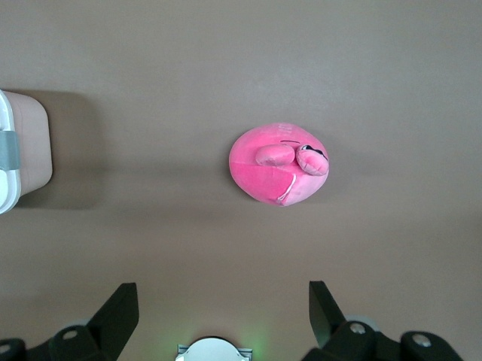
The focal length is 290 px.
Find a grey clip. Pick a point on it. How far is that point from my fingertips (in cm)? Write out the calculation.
Where the fingertips would meet: at (223, 287), depth ~ 16.4 cm
Grey clip: at (9, 139), depth ~ 47.1 cm
Ahead = object depth - fingertip depth = 47.1 - 16.4 = 30.7 cm
Right of the fingertips ~ -37.0 cm
Down from the fingertips ~ -12.9 cm
Straight-line distance = sqrt(ahead**2 + right**2 + down**2) = sqrt(30.7**2 + (-37.0)**2 + (-12.9)**2) = 49.8 cm
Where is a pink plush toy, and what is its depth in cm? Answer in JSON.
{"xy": [279, 162], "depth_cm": 44.3}
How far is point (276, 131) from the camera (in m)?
0.514
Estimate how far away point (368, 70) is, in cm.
57.8
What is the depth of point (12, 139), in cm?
47.5
